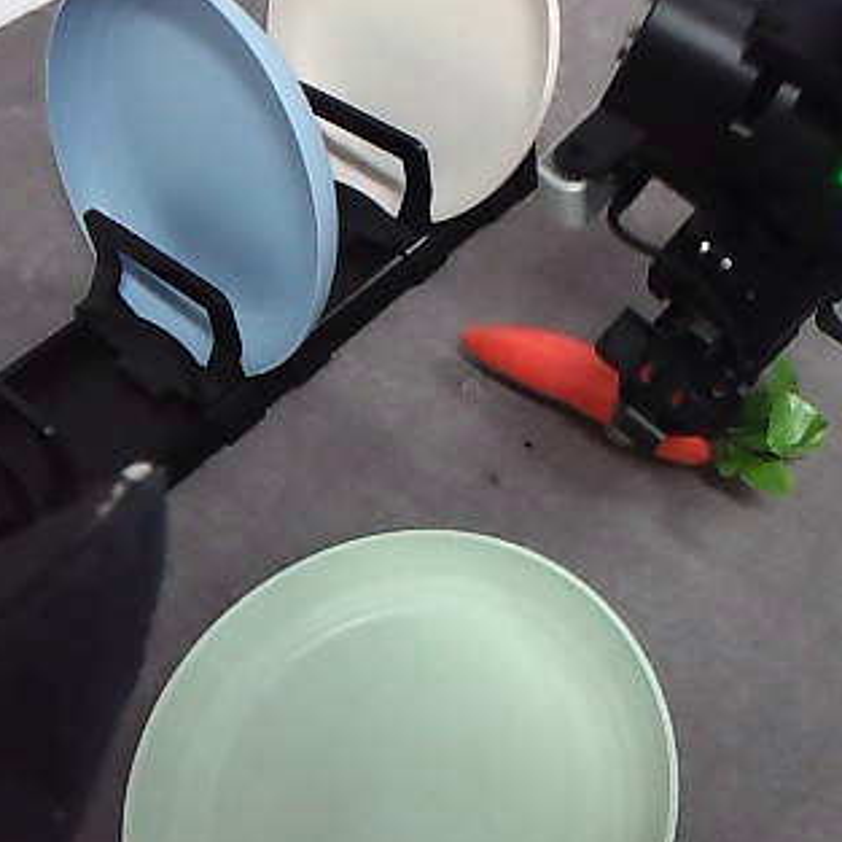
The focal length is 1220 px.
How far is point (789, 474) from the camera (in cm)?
54.2
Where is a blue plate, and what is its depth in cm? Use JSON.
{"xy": [186, 133], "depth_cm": 60.3}
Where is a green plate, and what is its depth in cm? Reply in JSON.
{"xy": [426, 716], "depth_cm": 48.7}
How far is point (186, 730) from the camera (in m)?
0.480
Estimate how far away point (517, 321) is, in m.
0.639
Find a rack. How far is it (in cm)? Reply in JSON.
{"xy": [6, 442], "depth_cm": 57.9}
